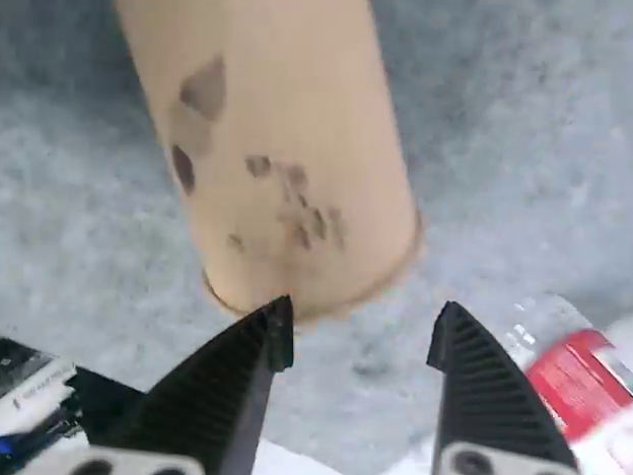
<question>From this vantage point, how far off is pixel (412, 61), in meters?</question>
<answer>The camera is separated from pixel (412, 61) by 0.175 m.</answer>
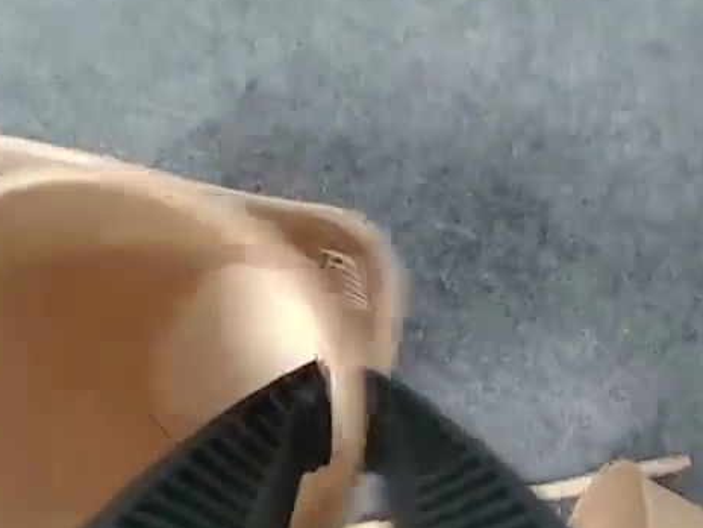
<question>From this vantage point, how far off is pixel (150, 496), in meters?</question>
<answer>The camera is separated from pixel (150, 496) by 0.092 m.</answer>
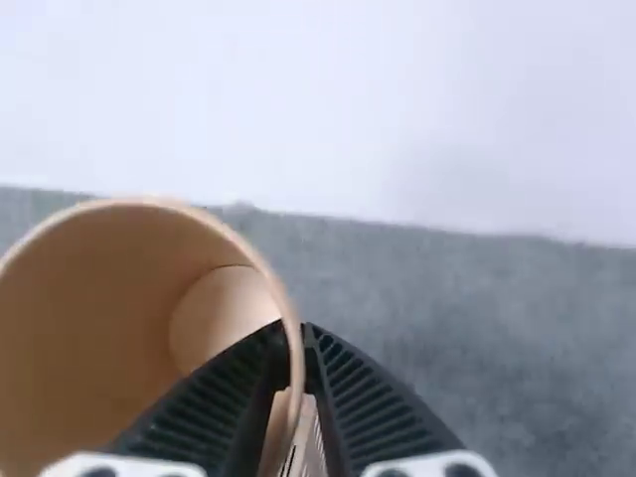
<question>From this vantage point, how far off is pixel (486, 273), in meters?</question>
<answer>The camera is separated from pixel (486, 273) by 0.401 m.</answer>
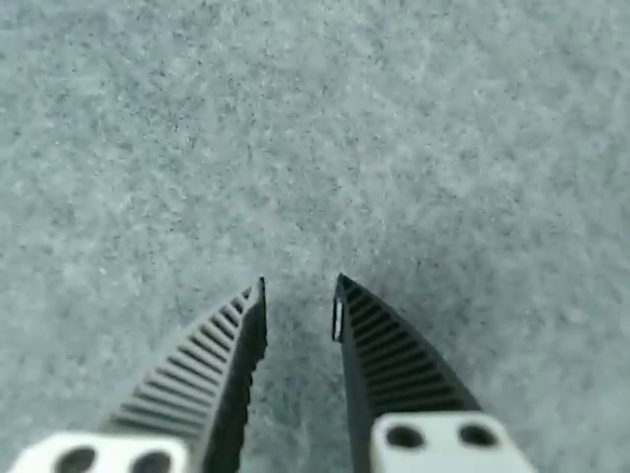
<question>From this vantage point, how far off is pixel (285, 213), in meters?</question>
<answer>The camera is separated from pixel (285, 213) by 0.155 m.</answer>
